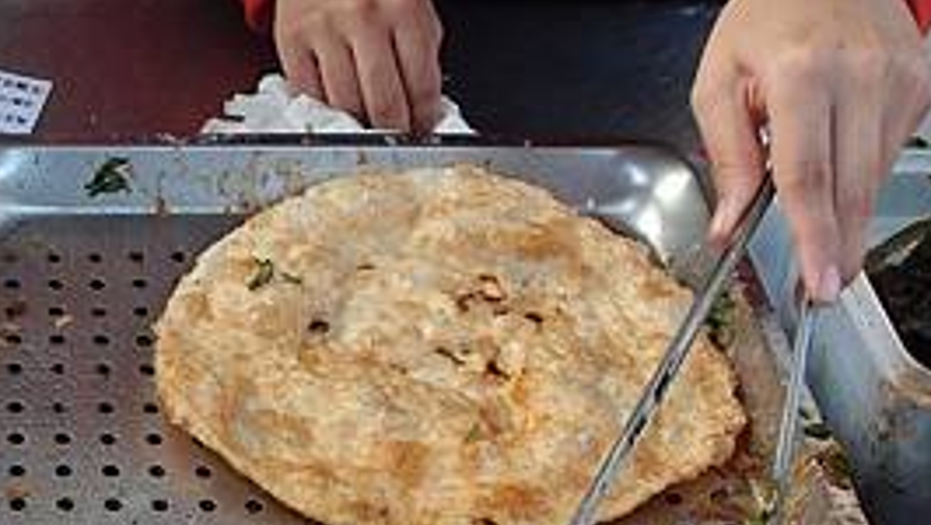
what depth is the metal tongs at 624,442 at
about 95.7 cm

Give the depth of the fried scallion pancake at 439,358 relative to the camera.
about 107.1 cm

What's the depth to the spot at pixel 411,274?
about 109.3 cm

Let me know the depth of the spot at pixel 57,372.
about 106.6 cm

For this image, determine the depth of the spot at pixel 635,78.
about 126.1 cm

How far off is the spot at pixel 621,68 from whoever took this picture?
about 126.7 cm

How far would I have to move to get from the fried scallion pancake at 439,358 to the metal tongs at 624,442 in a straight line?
about 12.5 cm

